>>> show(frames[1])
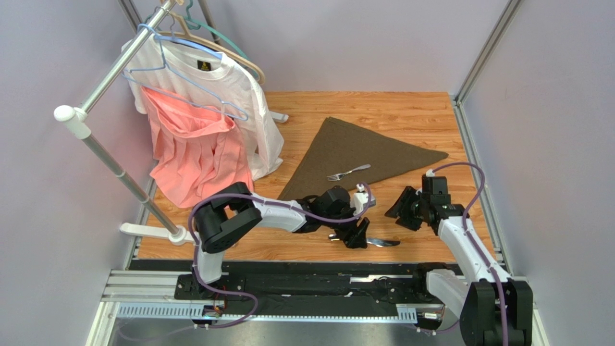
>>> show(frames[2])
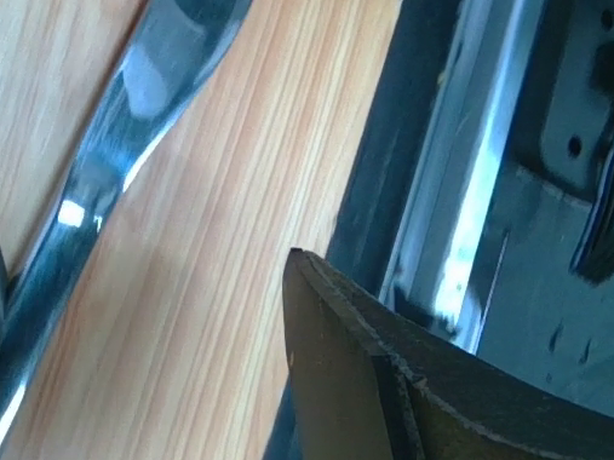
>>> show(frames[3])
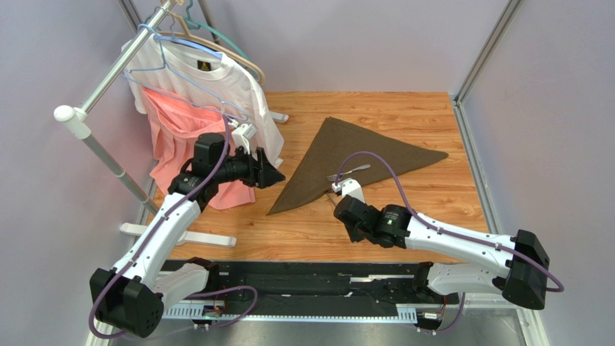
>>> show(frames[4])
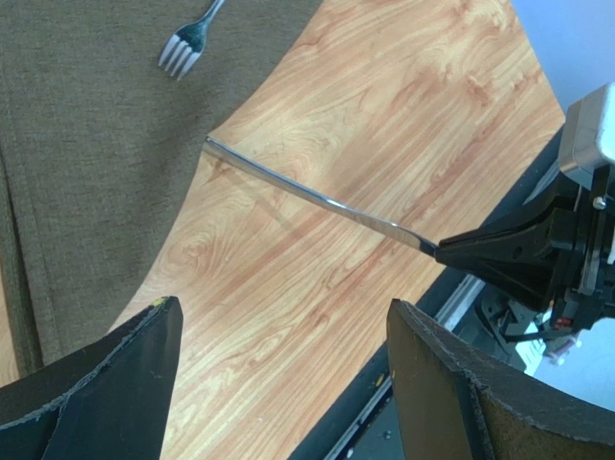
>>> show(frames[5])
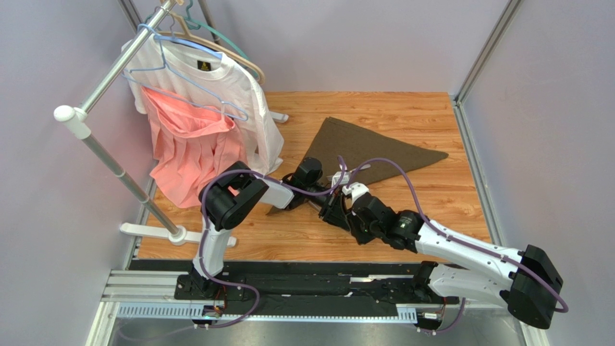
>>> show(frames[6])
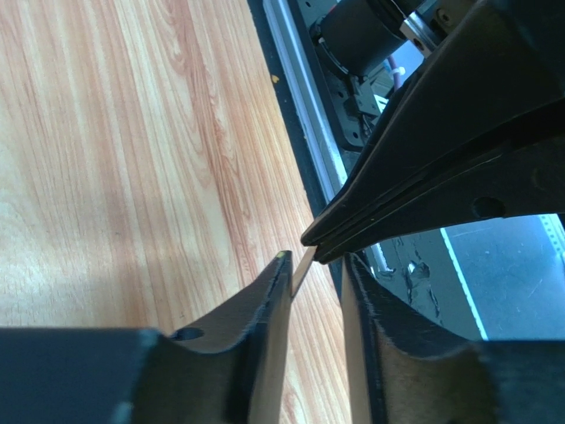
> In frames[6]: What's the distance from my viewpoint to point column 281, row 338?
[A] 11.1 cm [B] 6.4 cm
[A]
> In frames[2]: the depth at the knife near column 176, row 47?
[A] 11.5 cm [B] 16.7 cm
[B]
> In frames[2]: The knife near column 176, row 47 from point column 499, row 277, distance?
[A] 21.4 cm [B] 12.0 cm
[B]
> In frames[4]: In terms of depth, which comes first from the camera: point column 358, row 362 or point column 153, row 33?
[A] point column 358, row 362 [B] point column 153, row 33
[B]
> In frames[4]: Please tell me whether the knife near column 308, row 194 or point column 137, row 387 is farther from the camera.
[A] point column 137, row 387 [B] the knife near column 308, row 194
[B]
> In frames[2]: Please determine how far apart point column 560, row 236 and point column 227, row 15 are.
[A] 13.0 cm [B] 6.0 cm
[A]
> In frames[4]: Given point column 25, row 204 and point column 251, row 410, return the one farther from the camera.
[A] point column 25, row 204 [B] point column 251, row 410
[B]
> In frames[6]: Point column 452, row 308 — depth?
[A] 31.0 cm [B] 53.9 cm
[A]
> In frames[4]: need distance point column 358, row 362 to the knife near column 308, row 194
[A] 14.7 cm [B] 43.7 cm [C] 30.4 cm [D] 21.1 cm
[A]
